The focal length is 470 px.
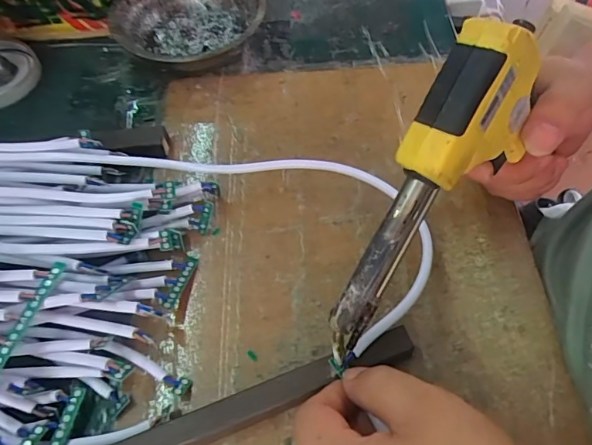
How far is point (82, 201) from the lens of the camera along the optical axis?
305 mm

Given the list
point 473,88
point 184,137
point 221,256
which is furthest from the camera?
point 184,137

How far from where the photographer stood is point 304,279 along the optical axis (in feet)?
1.003

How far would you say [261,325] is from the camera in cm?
29.4

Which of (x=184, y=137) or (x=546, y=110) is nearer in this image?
(x=546, y=110)

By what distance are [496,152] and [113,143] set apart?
0.869ft

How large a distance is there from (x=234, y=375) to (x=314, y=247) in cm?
9.5

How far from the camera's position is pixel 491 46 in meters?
0.205

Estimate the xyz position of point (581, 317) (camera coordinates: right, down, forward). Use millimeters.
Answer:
(162, 54, 254)

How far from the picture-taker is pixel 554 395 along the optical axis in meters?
0.257

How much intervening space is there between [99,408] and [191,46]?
0.280 m

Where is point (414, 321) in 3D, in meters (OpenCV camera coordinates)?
(0.074, 0.061, 0.286)

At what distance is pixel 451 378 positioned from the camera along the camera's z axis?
268mm

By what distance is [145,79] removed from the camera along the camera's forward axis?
16.30 inches

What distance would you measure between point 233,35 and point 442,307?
0.295 m

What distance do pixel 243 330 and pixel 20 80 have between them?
0.302 metres

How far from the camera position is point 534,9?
0.825 meters

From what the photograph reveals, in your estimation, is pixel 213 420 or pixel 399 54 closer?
pixel 213 420

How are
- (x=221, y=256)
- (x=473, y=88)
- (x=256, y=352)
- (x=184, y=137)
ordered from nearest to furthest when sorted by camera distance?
(x=473, y=88)
(x=256, y=352)
(x=221, y=256)
(x=184, y=137)

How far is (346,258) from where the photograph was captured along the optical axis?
312mm

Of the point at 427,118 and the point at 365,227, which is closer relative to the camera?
the point at 427,118

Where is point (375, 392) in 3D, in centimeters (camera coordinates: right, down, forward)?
(3.7, 7.8, 21.5)

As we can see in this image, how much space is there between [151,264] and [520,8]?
0.846 metres
